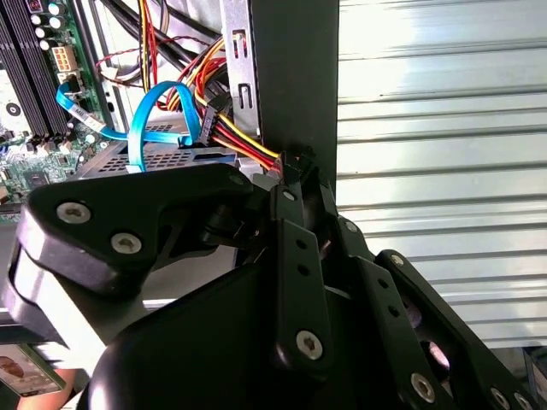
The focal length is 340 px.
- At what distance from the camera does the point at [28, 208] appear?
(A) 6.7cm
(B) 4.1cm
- A
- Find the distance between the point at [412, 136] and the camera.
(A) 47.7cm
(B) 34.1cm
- B
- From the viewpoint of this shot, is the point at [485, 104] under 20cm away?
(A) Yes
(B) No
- B
